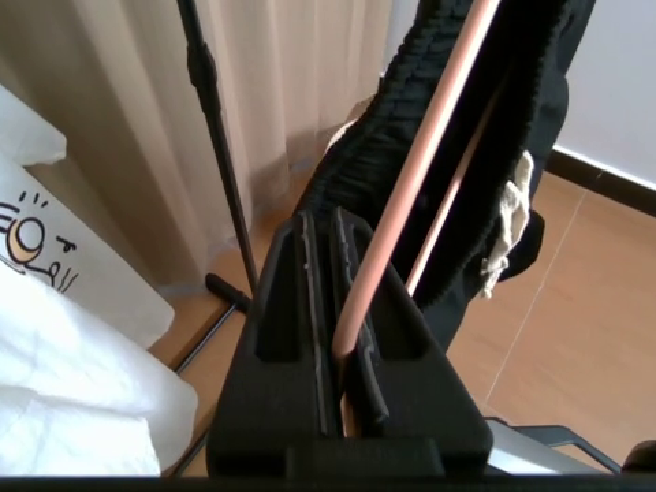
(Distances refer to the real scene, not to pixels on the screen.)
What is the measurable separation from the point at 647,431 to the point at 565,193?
0.729 metres

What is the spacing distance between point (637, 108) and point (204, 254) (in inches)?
47.35

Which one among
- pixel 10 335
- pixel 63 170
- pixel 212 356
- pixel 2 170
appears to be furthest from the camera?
pixel 212 356

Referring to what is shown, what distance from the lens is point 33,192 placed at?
0.454 m

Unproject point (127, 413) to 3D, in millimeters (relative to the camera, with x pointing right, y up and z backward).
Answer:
(-230, -192, -490)

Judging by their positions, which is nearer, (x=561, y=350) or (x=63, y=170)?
(x=63, y=170)

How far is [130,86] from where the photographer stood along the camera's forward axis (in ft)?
2.334

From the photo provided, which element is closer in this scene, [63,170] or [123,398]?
[123,398]

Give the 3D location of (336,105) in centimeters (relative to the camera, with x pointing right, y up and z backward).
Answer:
(2.6, 46.5, -148.6)

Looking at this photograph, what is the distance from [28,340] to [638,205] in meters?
1.584

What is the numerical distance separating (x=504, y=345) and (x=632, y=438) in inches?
13.13

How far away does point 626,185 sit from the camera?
1.378 meters

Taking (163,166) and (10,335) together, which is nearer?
(10,335)

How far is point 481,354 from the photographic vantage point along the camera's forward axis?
1.225 m

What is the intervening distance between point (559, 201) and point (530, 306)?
40.9 cm

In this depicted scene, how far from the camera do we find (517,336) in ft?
4.111

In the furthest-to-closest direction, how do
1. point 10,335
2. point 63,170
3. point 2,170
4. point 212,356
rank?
point 212,356, point 63,170, point 2,170, point 10,335

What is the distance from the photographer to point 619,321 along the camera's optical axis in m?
1.281

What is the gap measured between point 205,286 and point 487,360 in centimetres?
79.7

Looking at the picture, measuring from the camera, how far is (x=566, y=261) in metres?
1.383

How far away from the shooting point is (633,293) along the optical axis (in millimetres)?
1328

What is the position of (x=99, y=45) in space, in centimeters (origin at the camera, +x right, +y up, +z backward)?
(-34.1, 29.9, -63.4)

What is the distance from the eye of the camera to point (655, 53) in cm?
111.6
